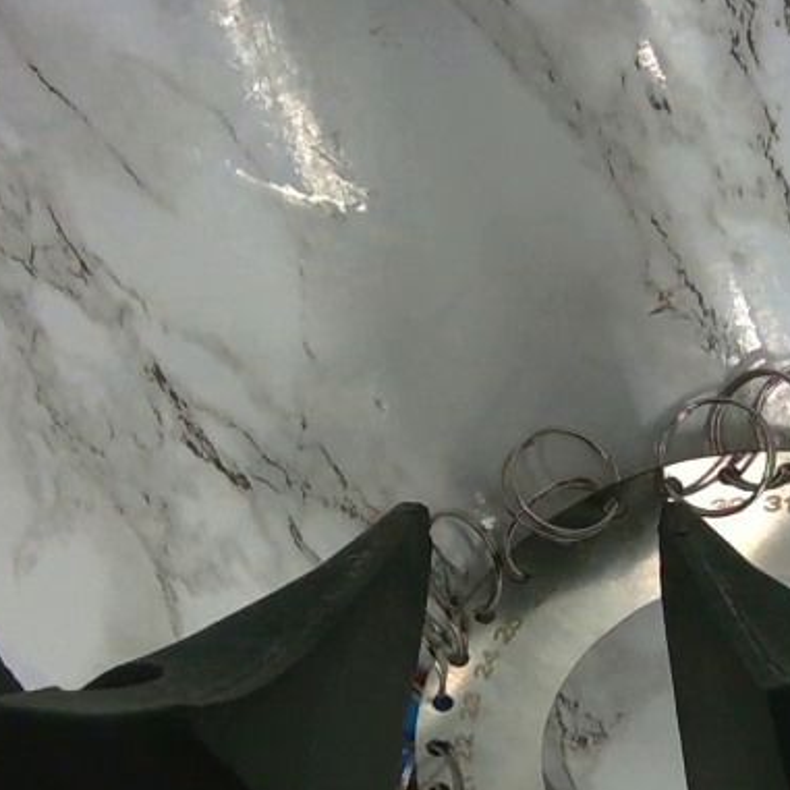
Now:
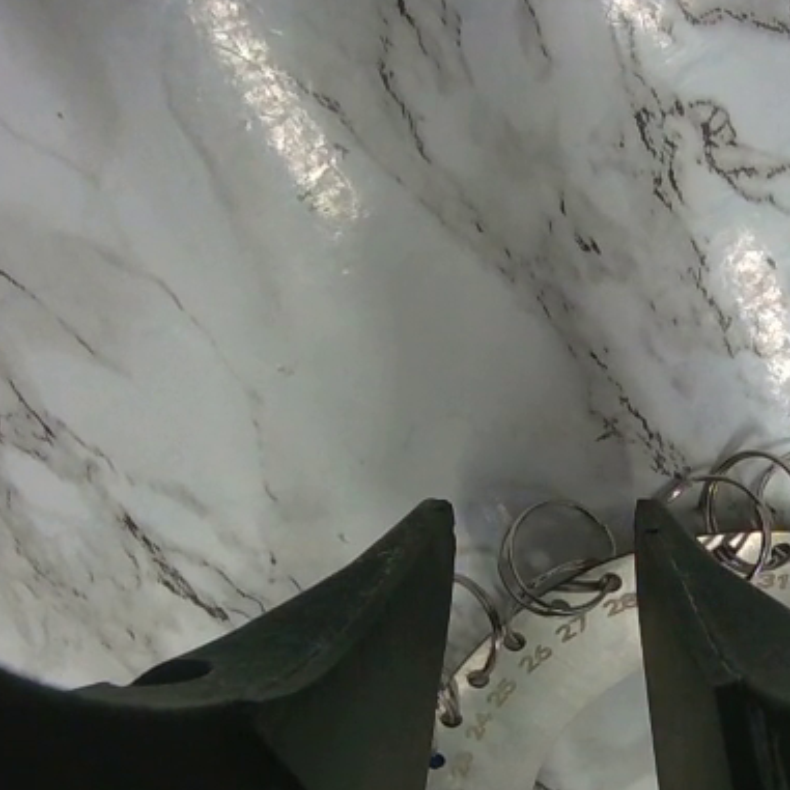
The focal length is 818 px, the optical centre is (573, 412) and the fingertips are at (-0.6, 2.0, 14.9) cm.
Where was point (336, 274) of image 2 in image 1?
[401, 117]
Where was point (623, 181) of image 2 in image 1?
[700, 38]
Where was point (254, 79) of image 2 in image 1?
out of view
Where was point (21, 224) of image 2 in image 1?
[81, 40]
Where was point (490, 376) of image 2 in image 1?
[548, 237]
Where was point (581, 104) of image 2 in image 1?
out of view
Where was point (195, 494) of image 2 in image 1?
[231, 347]
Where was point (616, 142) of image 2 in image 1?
out of view
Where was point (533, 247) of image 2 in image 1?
[604, 102]
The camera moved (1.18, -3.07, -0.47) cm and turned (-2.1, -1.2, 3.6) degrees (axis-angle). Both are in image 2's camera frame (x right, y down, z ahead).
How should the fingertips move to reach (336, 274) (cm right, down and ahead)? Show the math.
Match in image 1: (401, 117)
Lens distortion: small
Without the rotation = (401, 117) rotated by (2.1, 1.2, -3.6) degrees = (397, 95)
Parallax in y = 95 - 274 = -179 px
Pixels from centre = 95 - 412 = -317 px
Depth = (focal length * move down - pixels from centre * move ahead) / parallax = (818 * (-3.07) - (-317) * (-0.47)) / (-179) = (-2511.26 - 148.99) / (-179) = -2660.25 / (-179) = 14.9 cm
Right of the camera = (x - centre x) * depth / focal length = (336 - 573) * 14.9 / 818 = -4.3 cm
Down from the camera = (y - centre y) * depth / focal length = (274 - 412) * 14.9 / 818 = -2.5 cm
From the fingertips = (right, down, depth) - fingertips = (-4.3, -2.5, 14.9) - (-0.6, 2.0, 14.9) = (-3.7, -4.5, 0.0) cm
Between the fingers? no
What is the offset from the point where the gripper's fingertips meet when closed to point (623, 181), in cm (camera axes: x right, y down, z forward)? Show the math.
Match in image 1: (700, 38)
Lens distortion: small
Without the rotation = (700, 38) rotated by (2.1, 1.2, -3.6) degrees = (695, -8)
Parallax in y = -8 - 181 = -189 px
Pixels from centre = -8 - 412 = -420 px
Depth = (focal length * move down - pixels from centre * move ahead) / parallax = (818 * (-3.07) - (-420) * (-0.47)) / (-189) = (-2511.26 - 197.4) / (-189) = -2708.66 / (-189) = 14.3 cm
Right of the camera = (x - centre x) * depth / focal length = (623 - 573) * 14.3 / 818 = 0.9 cm
Down from the camera = (y - centre y) * depth / focal length = (181 - 412) * 14.3 / 818 = -4.0 cm
From the fingertips = (right, down, depth) - fingertips = (0.9, -4.0, 14.3) - (-0.6, 2.0, 14.9) = (1.5, -6.0, -0.6) cm
Between the fingers? no
